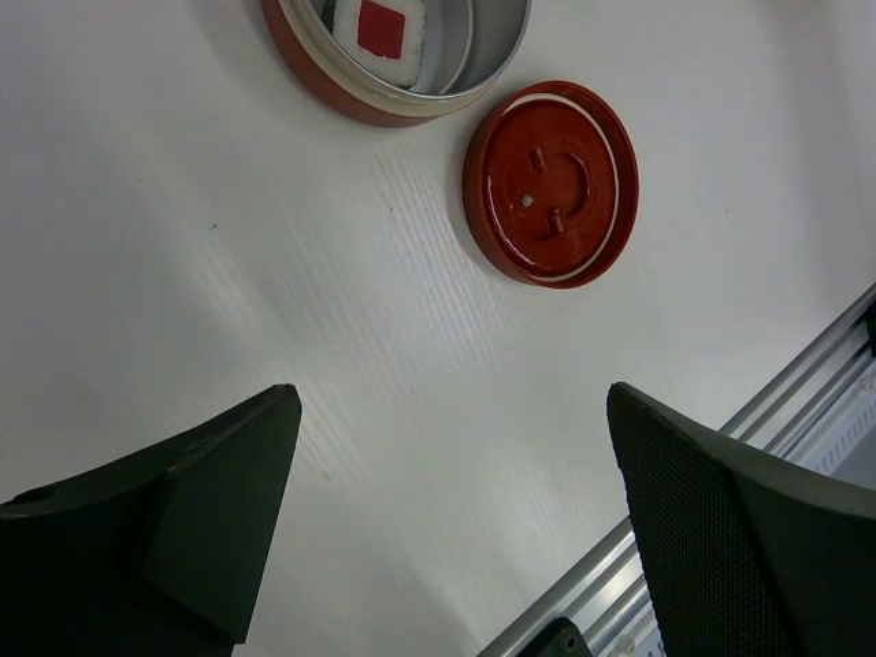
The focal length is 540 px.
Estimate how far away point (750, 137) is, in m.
0.404
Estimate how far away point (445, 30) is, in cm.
27.5
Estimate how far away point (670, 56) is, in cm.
35.5
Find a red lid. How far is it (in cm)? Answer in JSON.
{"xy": [552, 174], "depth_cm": 31.7}
